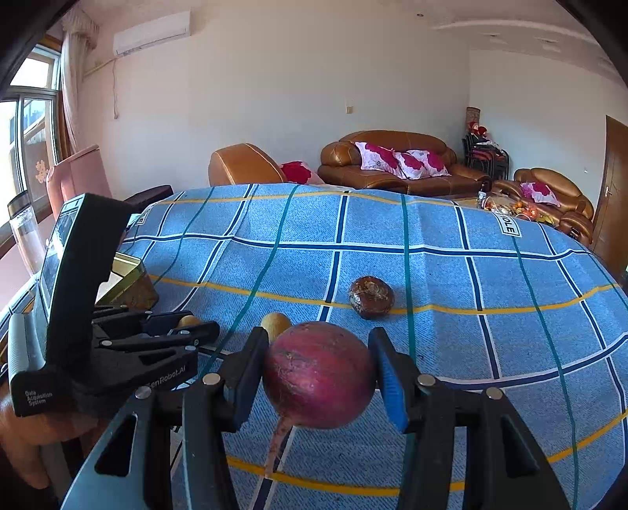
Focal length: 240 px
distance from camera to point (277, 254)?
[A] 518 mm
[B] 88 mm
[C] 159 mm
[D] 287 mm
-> D
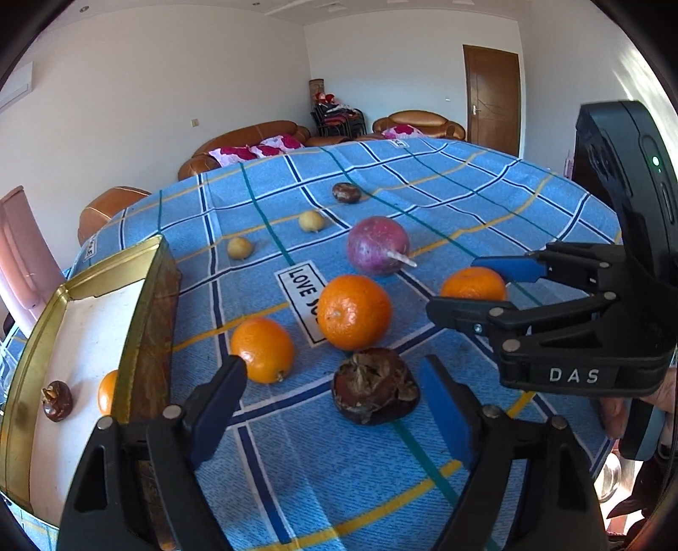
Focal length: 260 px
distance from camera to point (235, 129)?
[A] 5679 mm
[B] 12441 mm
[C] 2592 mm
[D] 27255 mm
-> C
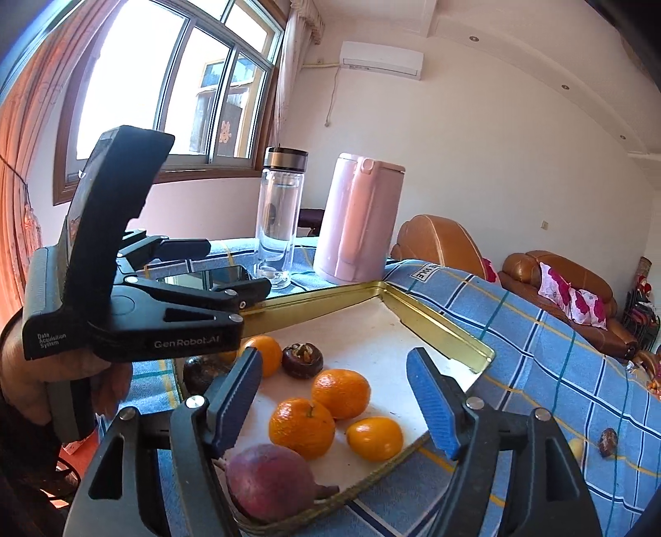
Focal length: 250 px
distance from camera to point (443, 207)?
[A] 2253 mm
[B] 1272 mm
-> A
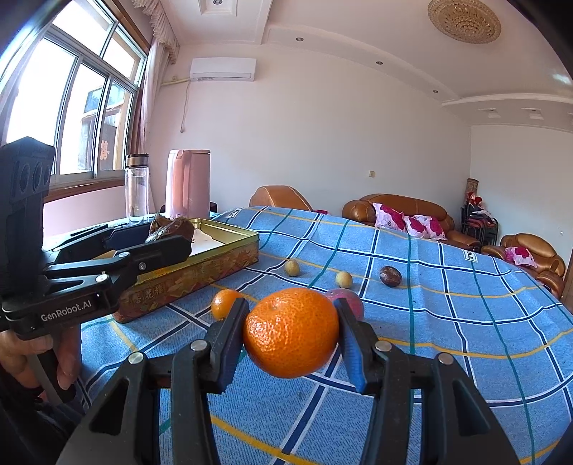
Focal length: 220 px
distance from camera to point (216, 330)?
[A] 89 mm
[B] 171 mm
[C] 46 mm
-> A
